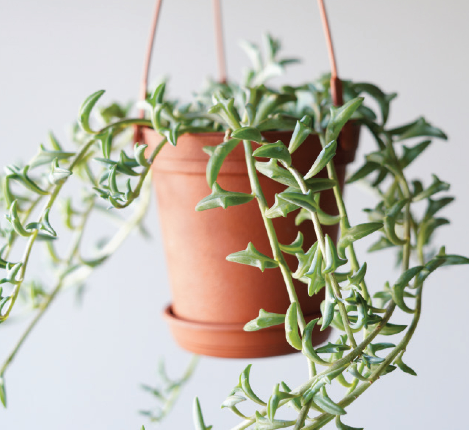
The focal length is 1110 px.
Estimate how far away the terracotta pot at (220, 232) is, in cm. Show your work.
Opposite edges: (220, 132), (220, 357)
Physical span ≈ 13.0 cm
Apparent span = 357 - 132 = 225 px
Distance from the camera = focal length × physical span / apparent span = 1110 × 13.0 / 225 = 64.1 cm
